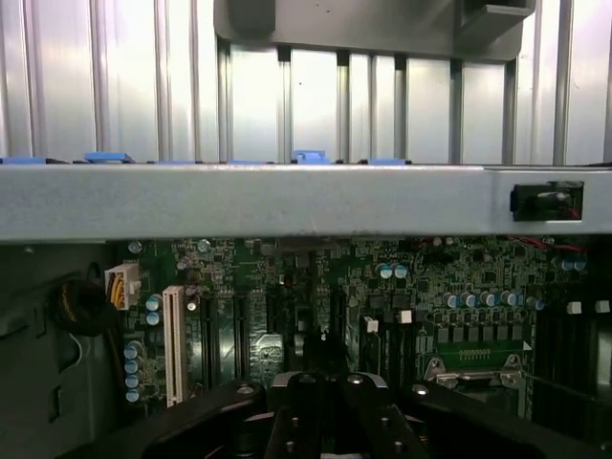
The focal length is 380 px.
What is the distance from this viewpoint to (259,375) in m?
0.24

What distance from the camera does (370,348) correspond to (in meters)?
0.24

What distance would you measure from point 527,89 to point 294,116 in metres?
0.17

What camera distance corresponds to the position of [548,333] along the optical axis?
25.6cm

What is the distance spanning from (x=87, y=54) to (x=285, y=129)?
0.13 m

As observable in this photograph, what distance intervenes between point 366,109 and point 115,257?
0.19 metres

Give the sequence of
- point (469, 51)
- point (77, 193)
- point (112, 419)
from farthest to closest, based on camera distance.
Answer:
point (469, 51) → point (112, 419) → point (77, 193)

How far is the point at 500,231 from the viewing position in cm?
9.3

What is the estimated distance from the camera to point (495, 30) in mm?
232

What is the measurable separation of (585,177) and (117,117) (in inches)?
9.84

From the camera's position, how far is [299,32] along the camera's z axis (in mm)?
243

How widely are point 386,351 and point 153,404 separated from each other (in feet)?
0.50

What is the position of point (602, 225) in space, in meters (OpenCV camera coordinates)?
(0.076, -0.002, 0.095)

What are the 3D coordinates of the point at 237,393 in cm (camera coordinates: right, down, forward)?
(-1.8, 4.2, 9.9)

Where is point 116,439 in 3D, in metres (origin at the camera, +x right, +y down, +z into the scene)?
(-0.039, 0.043, 0.078)

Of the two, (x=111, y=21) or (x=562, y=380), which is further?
(x=562, y=380)

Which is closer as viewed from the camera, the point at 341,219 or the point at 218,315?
the point at 341,219

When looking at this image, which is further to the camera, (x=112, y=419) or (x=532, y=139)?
(x=532, y=139)

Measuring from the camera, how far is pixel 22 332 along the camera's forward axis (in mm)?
154

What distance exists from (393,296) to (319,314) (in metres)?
0.05

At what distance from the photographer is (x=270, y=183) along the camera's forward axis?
0.283 feet

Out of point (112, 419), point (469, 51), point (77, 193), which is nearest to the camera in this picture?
point (77, 193)

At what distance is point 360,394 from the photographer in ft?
0.34
